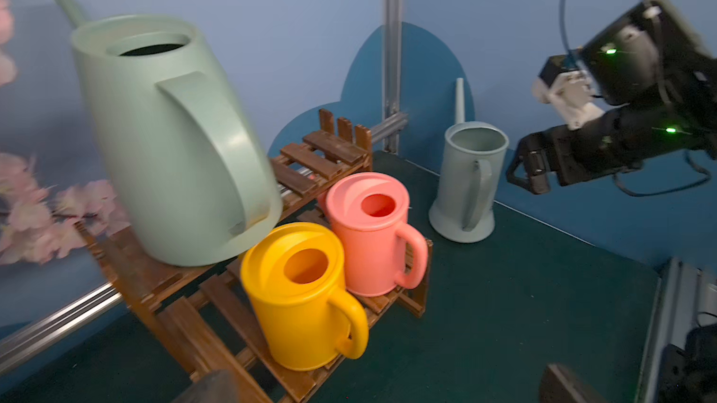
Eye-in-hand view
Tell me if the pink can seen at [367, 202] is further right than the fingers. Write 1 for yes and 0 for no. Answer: 0
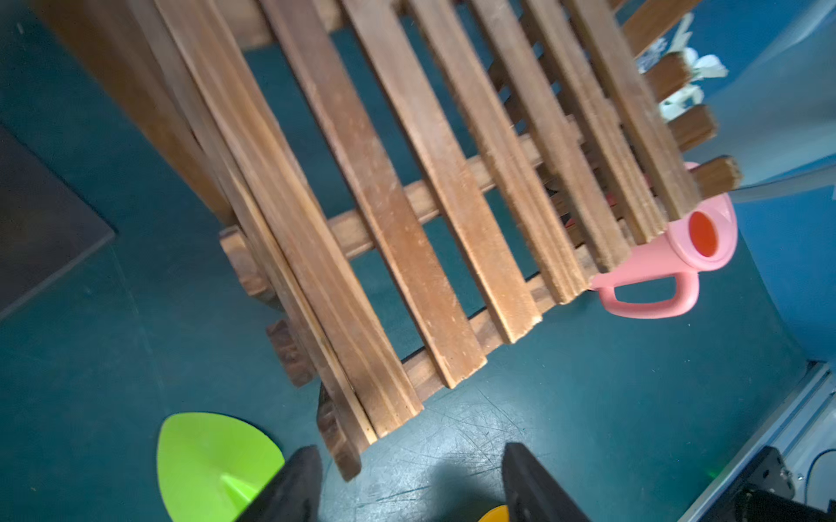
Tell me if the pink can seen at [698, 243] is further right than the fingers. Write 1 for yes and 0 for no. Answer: 1
